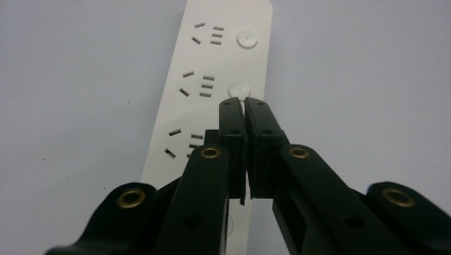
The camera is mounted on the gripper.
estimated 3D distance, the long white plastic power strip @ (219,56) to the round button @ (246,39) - 2.4 centimeters
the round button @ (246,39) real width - 1.4 centimeters
